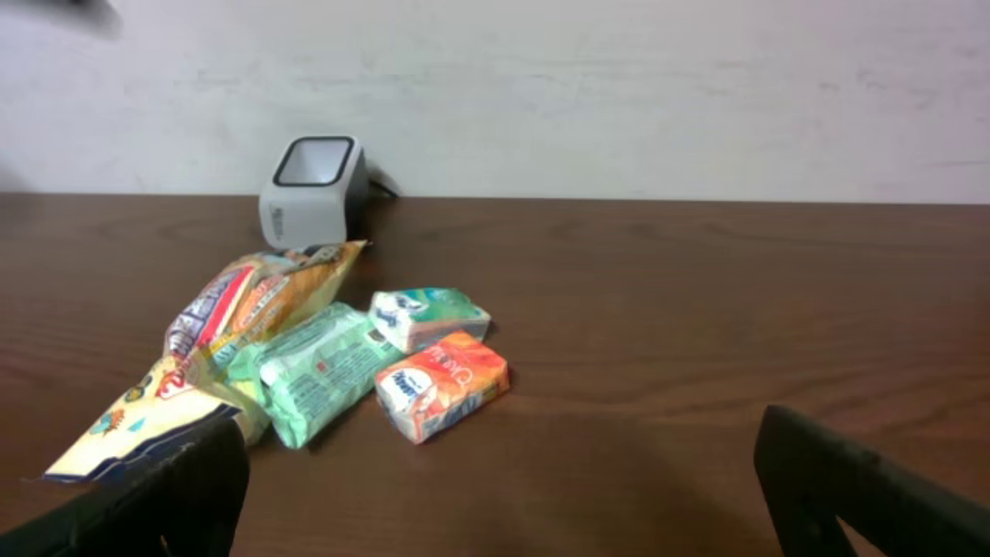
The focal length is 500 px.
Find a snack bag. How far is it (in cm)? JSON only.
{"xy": [435, 387], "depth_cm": 29.6}
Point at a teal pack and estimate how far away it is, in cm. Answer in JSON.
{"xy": [311, 370], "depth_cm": 30.4}
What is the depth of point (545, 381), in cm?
33.9
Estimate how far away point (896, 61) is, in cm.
50.4
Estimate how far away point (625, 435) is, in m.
0.298
